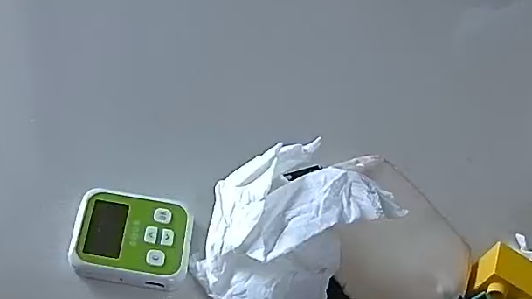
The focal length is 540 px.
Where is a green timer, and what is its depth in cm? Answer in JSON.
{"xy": [132, 237], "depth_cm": 21.3}
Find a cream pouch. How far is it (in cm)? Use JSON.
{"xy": [399, 255], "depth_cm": 22.2}
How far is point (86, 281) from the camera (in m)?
0.21
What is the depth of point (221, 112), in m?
0.27
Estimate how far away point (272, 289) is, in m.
0.19
